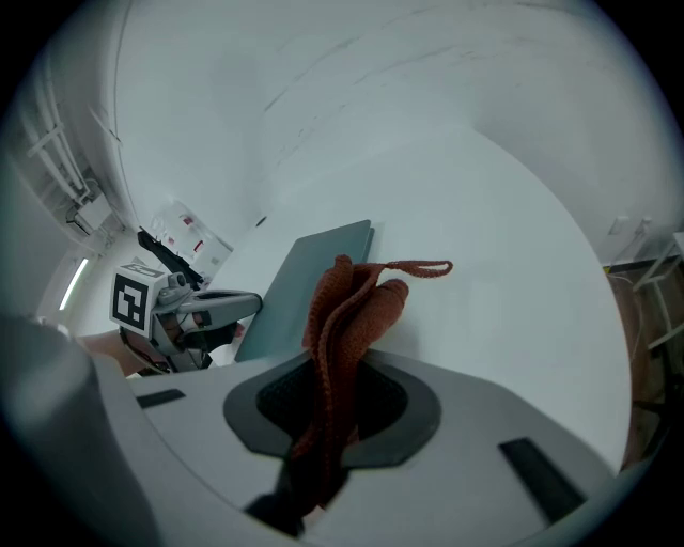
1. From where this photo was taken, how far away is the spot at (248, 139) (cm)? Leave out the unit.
46
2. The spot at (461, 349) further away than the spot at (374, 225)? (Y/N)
N
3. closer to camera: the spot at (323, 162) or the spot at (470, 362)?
spot at (470, 362)
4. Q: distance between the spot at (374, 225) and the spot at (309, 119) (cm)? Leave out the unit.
44
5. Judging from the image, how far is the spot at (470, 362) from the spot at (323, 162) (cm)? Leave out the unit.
59
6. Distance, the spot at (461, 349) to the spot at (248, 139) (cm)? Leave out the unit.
78
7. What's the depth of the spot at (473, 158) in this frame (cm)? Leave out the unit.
19
